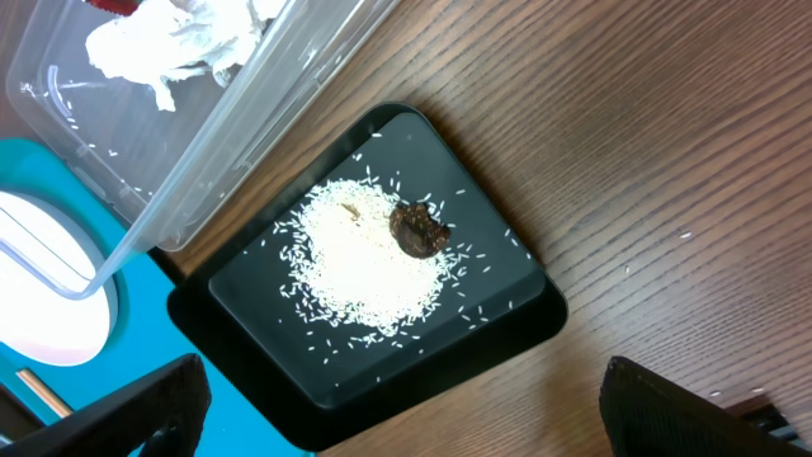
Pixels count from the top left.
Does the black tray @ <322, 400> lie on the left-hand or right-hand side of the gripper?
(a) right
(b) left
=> b
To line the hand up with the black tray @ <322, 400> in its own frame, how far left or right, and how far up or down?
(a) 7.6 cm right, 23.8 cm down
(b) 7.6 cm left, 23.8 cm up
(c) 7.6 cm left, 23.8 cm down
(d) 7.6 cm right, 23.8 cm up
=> c
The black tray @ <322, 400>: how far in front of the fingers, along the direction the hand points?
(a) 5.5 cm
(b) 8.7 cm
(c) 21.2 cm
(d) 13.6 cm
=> c
